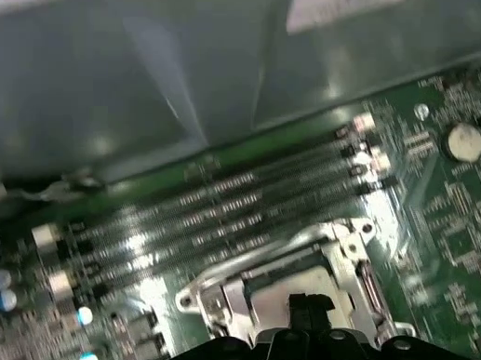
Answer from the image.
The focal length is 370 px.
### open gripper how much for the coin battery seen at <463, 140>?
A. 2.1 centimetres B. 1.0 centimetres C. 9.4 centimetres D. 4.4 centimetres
A

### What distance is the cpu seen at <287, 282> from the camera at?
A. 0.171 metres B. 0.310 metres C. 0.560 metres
A

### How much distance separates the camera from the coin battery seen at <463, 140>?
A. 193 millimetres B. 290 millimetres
A

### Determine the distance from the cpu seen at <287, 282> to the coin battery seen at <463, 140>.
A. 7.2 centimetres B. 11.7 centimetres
B

